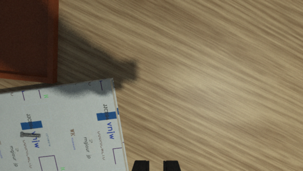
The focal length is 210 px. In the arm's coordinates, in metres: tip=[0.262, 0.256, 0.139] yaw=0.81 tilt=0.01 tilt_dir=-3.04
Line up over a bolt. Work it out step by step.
Bolt: at (29, 135)
Going straight down, the gripper lands at: (157, 109)
Offset right in the picture ≈ -0.185 m
Offset up in the picture ≈ -0.034 m
Picture right, in the arm's axes = (cos(yaw), sin(yaw)) = (cos(0.81), sin(0.81)) = (0.689, 0.724)
Picture up, in the arm's axes = (-sin(yaw), cos(yaw)) = (-0.724, 0.689)
Move = offset right * picture right + offset up * picture up = -0.185 * (0.689, 0.724) + (-0.034) * (-0.724, 0.689) = (-0.103, -0.157) m
Target = tip + move = (0.262, 0.256) + (-0.103, -0.157) = (0.159, 0.099) m
Length of the move = sqrt((-0.103)^2 + (-0.157)^2) = 0.188 m
Already lined up (within 0.02 m)? 0.188 >= 0.02, so no
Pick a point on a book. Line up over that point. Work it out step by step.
Book: at (63, 128)
Going straight down, the gripper lands at: (157, 109)
Offset right in the picture ≈ -0.136 m
Offset up in the picture ≈ -0.025 m
Picture right, in the arm's axes = (cos(yaw), sin(yaw)) = (cos(0.81), sin(0.81)) = (0.689, 0.724)
Picture up, in the arm's axes = (-sin(yaw), cos(yaw)) = (-0.724, 0.689)
Move = offset right * picture right + offset up * picture up = -0.136 * (0.689, 0.724) + (-0.025) * (-0.724, 0.689) = (-0.076, -0.116) m
Target = tip + move = (0.262, 0.256) + (-0.076, -0.116) = (0.186, 0.140) m
Length of the move = sqrt((-0.076)^2 + (-0.116)^2) = 0.139 m
Already lined up (within 0.02 m)? 0.139 >= 0.02, so no
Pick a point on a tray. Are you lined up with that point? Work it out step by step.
Tray: at (29, 40)
Going straight down, the gripper lands at: (157, 109)
Offset right in the picture ≈ -0.183 m
Offset up in the picture ≈ 0.102 m
Picture right, in the arm's axes = (cos(yaw), sin(yaw)) = (cos(0.81), sin(0.81)) = (0.689, 0.724)
Picture up, in the arm's axes = (-sin(yaw), cos(yaw)) = (-0.724, 0.689)
Move = offset right * picture right + offset up * picture up = -0.183 * (0.689, 0.724) + 0.102 * (-0.724, 0.689) = (-0.200, -0.062) m
Target = tip + move = (0.262, 0.256) + (-0.200, -0.062) = (0.062, 0.194) m
Length of the move = sqrt((-0.200)^2 + (-0.062)^2) = 0.209 m
Lined up (within 0.02 m)? 0.209 >= 0.02, so no
